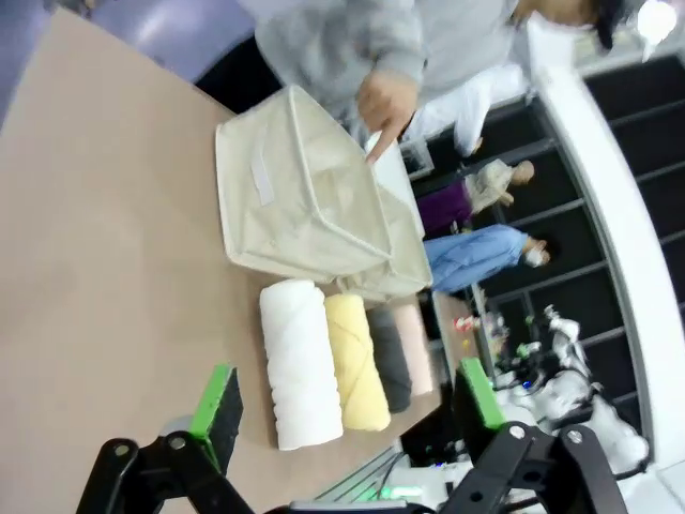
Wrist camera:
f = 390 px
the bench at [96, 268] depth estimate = 302 mm
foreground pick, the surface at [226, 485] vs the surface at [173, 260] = the surface at [226, 485]
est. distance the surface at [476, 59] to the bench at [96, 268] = 847 mm
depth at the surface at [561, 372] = 1110 mm
